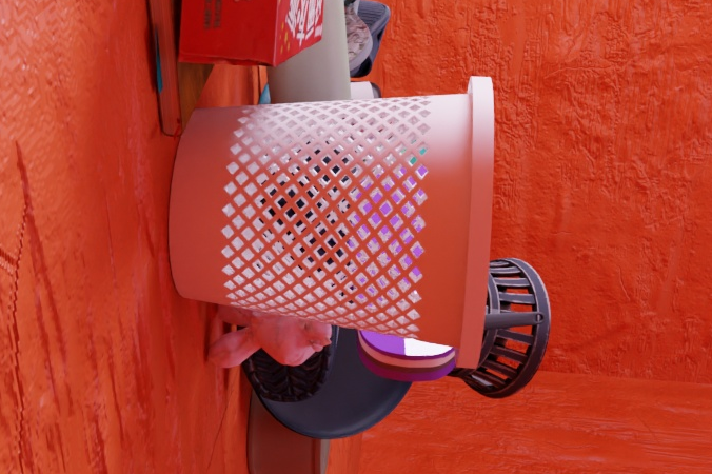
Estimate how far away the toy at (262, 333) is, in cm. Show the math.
Edges: (211, 324), (329, 344)
True size ≈ 9.2 cm
Apparent size = √((329 - 211)² + (344 - 324)²) = 120 px
Focal length ≈ 970 px
Distance from the camera = focal length × true size / apparent size = 970 × 9.2 / 120 = 74.4 cm
